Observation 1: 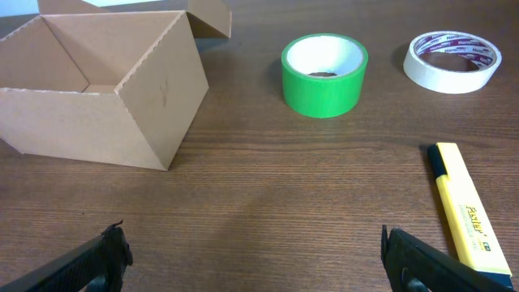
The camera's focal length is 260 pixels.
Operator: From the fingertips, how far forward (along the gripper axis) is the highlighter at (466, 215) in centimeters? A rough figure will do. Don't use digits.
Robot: eight centimetres
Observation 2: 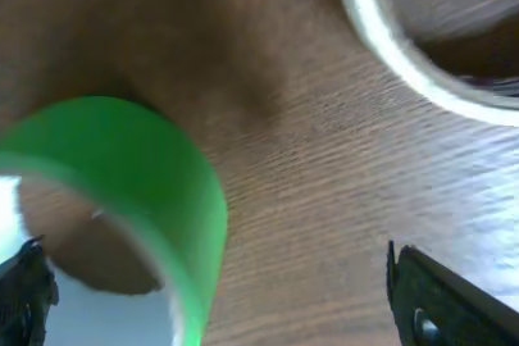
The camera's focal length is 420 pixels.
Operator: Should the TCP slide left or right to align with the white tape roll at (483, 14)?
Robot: right
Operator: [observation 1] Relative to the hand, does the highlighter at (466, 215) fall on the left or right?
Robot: right
